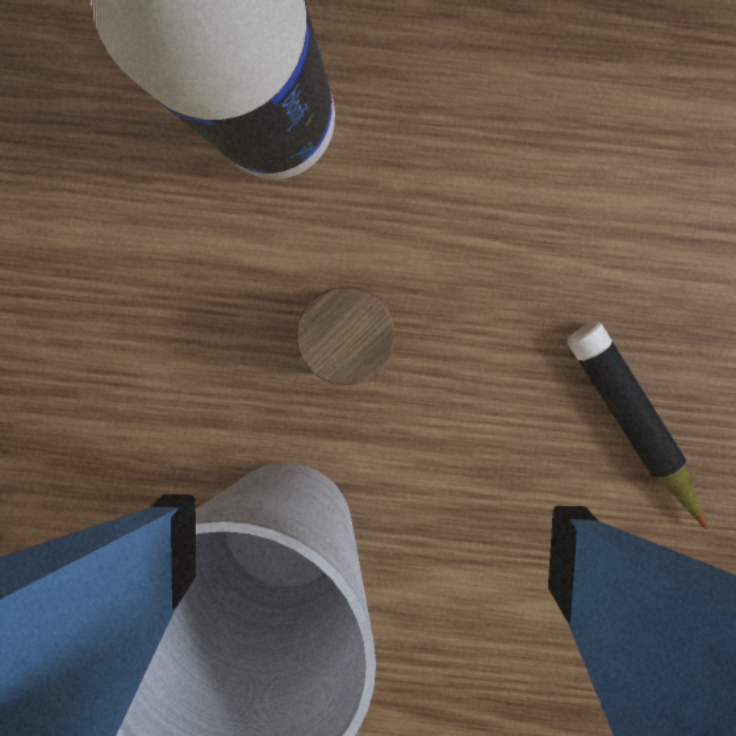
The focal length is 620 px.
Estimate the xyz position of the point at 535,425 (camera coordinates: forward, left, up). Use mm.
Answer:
(293, -80, -27)

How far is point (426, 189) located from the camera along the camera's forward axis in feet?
0.923

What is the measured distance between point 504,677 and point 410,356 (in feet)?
0.554

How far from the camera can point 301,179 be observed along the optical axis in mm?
282

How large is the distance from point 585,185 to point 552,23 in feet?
0.235

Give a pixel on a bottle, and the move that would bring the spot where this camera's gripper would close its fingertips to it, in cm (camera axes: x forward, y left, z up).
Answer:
(229, 74), offset (2.0, 3.7, 11.5)

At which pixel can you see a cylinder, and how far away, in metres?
[346,335], 0.240 metres

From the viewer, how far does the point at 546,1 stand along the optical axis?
27.0cm

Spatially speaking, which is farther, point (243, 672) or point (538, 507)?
point (538, 507)

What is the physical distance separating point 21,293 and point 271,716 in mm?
218

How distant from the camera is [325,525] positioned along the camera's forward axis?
0.221m

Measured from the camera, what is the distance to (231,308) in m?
0.291

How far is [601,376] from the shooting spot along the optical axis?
10.81 inches

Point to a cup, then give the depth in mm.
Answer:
(266,619), 278 mm

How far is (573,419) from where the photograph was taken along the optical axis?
0.293 meters

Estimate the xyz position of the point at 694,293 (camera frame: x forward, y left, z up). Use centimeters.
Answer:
(28.4, -15.0, 3.4)

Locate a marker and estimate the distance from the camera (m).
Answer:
(635, 414), 0.275 m

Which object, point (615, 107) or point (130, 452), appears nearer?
point (615, 107)

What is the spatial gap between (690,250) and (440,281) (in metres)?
0.114

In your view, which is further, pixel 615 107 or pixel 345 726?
pixel 615 107

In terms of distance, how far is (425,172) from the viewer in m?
0.280
